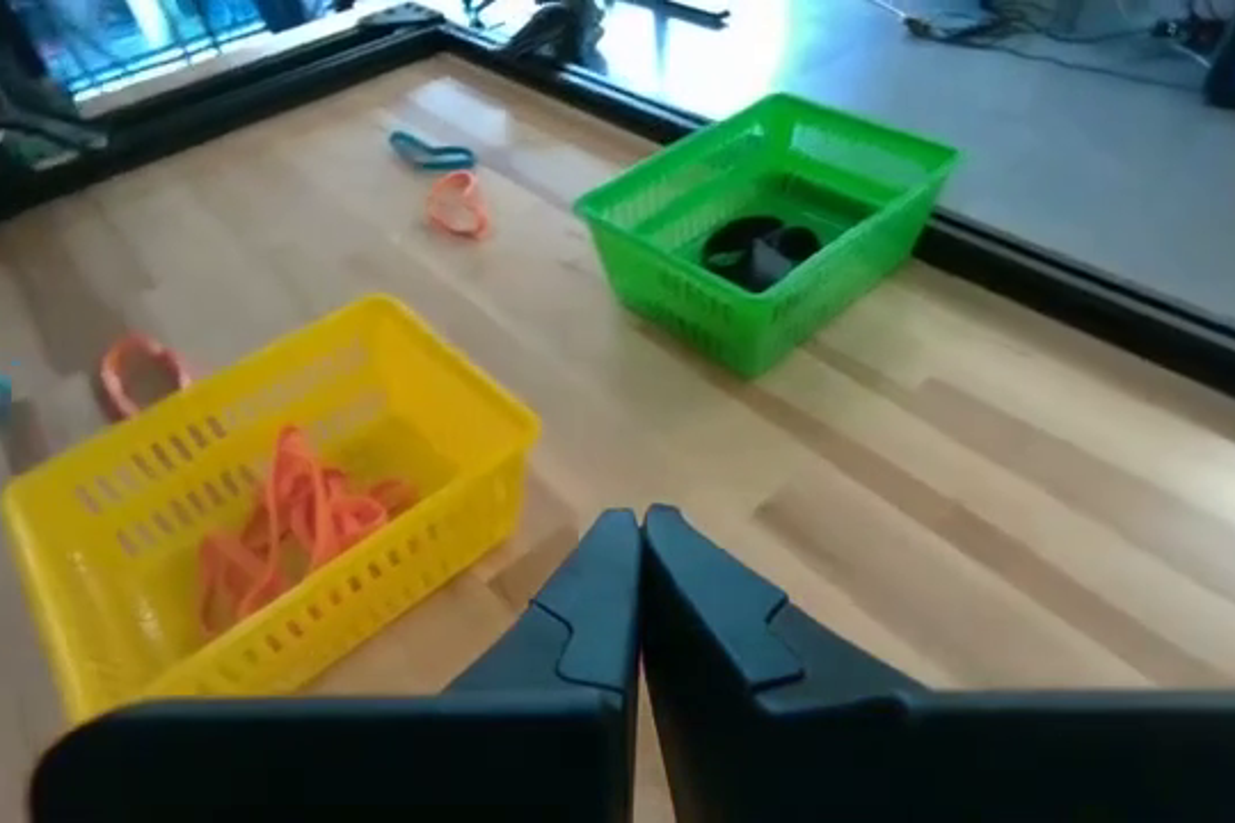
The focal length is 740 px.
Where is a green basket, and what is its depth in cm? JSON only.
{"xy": [792, 161], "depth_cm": 40.7}
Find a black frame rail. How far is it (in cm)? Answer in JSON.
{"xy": [1217, 353], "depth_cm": 29.6}
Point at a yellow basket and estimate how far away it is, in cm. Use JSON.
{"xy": [405, 414], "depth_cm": 32.4}
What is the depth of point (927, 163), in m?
0.350
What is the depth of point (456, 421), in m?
0.290
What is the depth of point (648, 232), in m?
0.373
